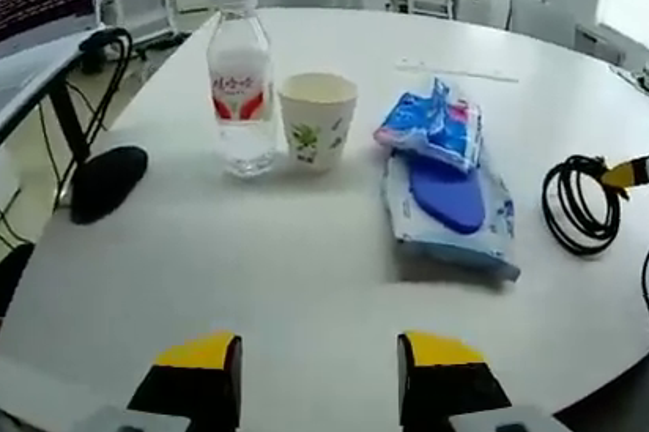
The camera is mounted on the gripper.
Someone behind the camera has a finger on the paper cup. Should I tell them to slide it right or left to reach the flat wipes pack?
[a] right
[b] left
a
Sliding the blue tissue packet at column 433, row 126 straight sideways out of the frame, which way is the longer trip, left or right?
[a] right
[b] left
b
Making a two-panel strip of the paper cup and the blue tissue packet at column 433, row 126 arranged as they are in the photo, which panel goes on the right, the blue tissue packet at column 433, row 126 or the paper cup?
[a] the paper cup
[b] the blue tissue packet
b
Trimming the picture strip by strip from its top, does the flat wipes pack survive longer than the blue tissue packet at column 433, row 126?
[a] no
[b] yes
b
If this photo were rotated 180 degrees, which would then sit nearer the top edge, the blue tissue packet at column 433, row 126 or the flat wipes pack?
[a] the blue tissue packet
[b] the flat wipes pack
b
